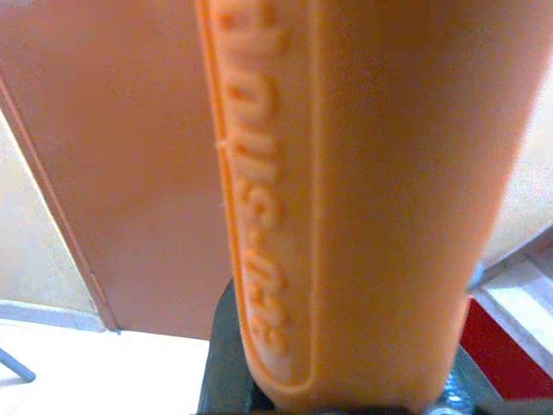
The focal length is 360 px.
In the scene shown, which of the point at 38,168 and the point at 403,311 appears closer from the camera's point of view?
the point at 403,311

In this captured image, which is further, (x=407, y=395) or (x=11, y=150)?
(x=11, y=150)

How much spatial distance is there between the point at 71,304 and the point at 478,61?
1.240m

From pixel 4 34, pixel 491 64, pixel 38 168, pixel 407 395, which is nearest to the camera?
pixel 491 64

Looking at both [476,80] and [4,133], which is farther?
[4,133]

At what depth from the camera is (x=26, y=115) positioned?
2.440ft

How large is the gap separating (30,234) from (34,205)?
0.107 metres

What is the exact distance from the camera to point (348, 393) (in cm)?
6.5

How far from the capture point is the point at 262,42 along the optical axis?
4.7 cm

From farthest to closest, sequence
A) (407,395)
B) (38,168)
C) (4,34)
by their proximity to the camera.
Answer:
(38,168) > (4,34) > (407,395)

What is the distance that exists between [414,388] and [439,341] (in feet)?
0.033

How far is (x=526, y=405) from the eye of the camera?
62mm

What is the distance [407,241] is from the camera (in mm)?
53

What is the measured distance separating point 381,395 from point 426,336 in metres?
0.014

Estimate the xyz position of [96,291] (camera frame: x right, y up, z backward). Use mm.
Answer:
(-500, -233, -994)

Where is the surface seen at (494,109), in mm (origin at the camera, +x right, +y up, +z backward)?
(29, 13, -47)

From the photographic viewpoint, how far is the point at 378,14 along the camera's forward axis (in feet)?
0.138

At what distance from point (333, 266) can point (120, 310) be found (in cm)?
110.6

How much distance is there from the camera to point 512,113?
48 mm

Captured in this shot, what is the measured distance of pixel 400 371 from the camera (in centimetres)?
6.3

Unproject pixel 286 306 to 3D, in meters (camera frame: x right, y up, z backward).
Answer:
(0.002, -0.018, -0.064)

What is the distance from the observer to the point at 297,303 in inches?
2.45
